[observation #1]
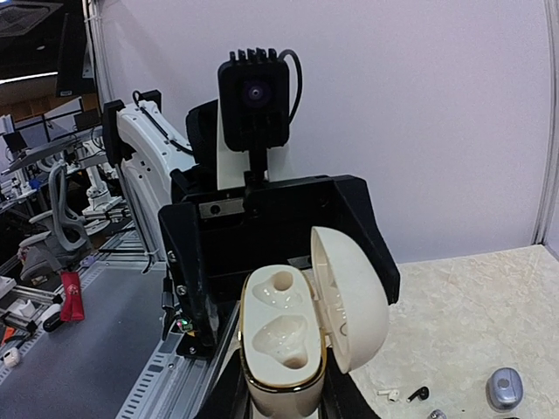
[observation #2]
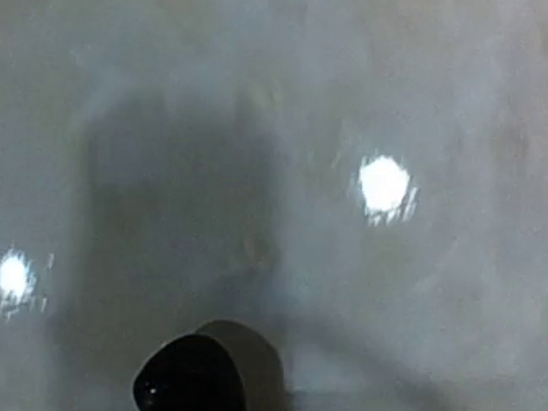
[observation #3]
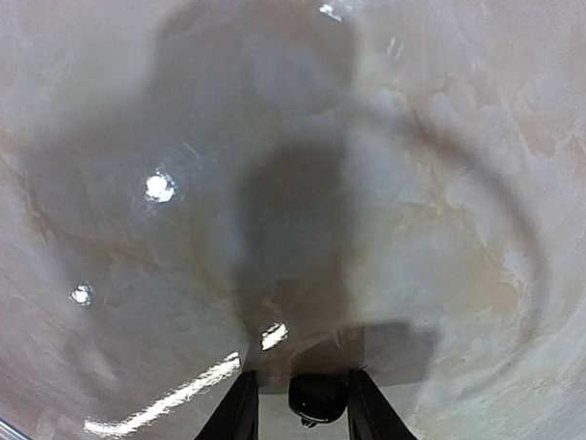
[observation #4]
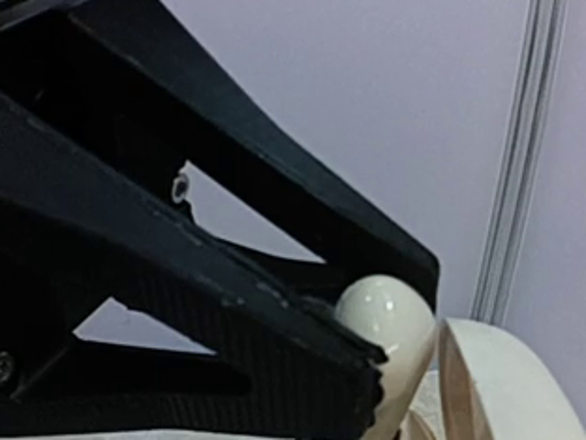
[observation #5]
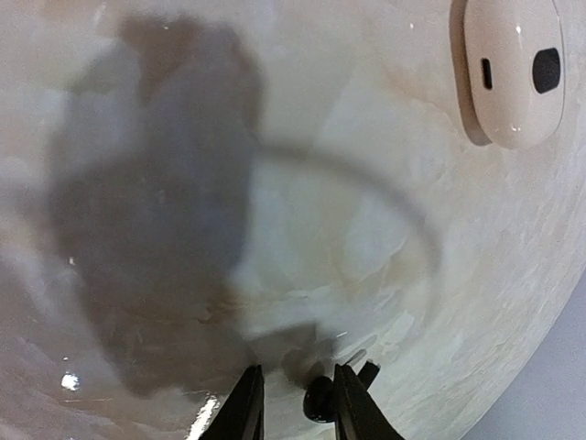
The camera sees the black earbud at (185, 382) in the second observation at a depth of 9cm.
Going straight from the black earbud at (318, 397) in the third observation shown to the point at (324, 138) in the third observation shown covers 7cm.
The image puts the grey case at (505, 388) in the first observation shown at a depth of 26cm.
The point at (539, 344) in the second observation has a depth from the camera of 10cm.
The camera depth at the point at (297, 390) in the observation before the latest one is 8cm.
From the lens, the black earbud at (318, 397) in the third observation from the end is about 9cm away.
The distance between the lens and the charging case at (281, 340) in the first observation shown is 7cm.
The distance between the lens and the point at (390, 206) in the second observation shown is 10cm.
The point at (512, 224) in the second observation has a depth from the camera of 10cm.
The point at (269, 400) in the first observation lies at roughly 6cm from the camera.
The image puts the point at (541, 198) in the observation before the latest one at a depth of 71cm.
